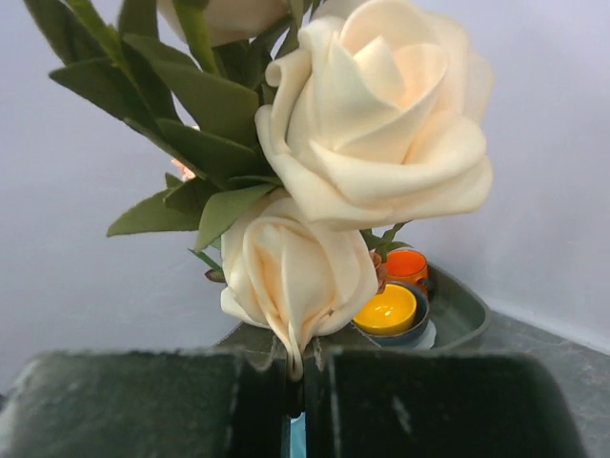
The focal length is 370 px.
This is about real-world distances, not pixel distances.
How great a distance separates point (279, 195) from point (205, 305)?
612mm

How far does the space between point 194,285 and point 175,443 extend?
2.134ft

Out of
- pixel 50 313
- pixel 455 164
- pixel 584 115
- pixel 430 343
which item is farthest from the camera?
pixel 430 343

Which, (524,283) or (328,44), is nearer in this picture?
(328,44)

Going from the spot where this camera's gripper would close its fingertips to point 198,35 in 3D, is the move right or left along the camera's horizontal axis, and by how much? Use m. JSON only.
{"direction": "left", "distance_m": 0.023}

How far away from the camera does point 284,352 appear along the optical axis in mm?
77

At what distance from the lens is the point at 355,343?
80mm

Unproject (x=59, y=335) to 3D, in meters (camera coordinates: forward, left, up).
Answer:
(0.536, 0.354, -0.153)

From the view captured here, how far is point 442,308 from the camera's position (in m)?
0.681

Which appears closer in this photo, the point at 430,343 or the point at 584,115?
the point at 584,115

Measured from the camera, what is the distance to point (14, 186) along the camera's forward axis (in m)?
0.469

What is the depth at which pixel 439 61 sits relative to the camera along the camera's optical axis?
0.275ft

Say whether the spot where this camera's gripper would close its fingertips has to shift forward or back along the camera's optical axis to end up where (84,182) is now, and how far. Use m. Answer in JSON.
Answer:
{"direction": "forward", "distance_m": 0.366}

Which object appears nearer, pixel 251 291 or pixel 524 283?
pixel 251 291

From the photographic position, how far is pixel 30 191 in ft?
1.576

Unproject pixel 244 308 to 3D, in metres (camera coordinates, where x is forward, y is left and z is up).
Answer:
(0.100, 0.016, -0.021)

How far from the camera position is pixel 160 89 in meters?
0.092

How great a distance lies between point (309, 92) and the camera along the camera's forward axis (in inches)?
3.45

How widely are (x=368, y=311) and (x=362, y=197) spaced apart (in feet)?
1.940

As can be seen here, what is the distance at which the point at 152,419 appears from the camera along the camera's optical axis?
31 millimetres

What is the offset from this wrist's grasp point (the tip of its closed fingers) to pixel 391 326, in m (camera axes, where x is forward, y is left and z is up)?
(0.425, -0.138, -0.129)

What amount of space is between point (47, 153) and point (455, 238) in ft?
2.177

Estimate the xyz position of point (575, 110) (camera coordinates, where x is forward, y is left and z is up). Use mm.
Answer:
(470, -347, 152)

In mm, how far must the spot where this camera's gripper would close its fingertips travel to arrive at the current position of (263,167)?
60

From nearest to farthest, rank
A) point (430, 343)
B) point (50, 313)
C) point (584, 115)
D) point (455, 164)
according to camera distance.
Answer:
point (455, 164) < point (584, 115) < point (50, 313) < point (430, 343)

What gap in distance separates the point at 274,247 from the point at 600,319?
65.1 centimetres

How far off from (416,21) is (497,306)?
0.688 metres
